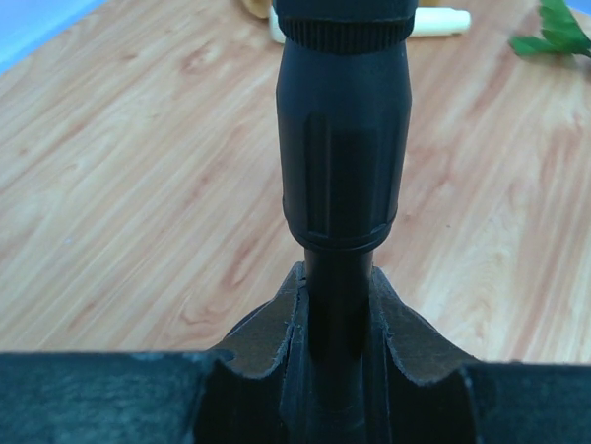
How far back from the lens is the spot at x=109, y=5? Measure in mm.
Around 534 mm.
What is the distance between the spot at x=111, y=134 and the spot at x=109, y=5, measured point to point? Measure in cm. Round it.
About 20 cm, straight-line.
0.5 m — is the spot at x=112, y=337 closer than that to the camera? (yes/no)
Yes
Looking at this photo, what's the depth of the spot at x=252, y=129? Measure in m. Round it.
0.44 m from the camera.
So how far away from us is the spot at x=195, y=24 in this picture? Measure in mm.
517 mm or so.
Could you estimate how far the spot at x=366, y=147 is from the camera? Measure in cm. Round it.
Estimated at 7 cm.
